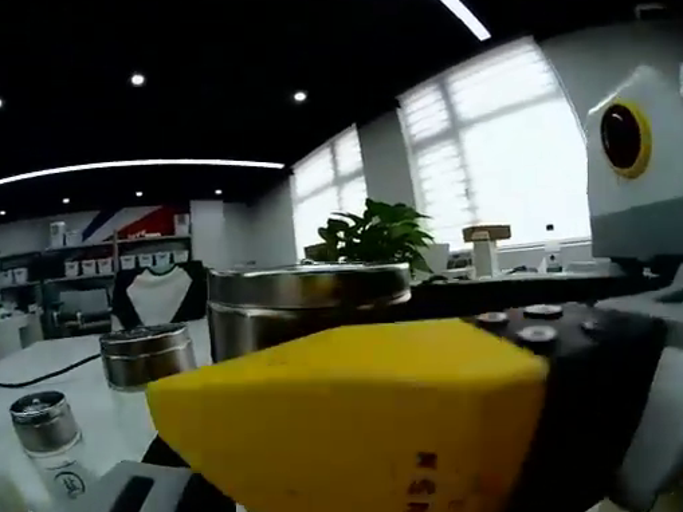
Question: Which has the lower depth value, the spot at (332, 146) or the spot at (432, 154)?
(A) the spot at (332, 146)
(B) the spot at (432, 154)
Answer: (B) the spot at (432, 154)

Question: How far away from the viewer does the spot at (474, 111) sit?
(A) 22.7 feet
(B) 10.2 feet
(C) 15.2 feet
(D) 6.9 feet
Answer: (D) 6.9 feet

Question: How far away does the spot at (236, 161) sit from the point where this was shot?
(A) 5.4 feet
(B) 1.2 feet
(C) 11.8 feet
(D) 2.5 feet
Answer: (C) 11.8 feet

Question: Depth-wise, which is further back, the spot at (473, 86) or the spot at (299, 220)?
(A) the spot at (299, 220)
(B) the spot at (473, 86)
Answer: (A) the spot at (299, 220)

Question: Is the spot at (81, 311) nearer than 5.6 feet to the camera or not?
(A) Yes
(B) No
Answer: (B) No

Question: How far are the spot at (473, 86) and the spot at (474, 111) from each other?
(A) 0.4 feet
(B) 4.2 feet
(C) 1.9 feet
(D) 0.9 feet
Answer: (D) 0.9 feet

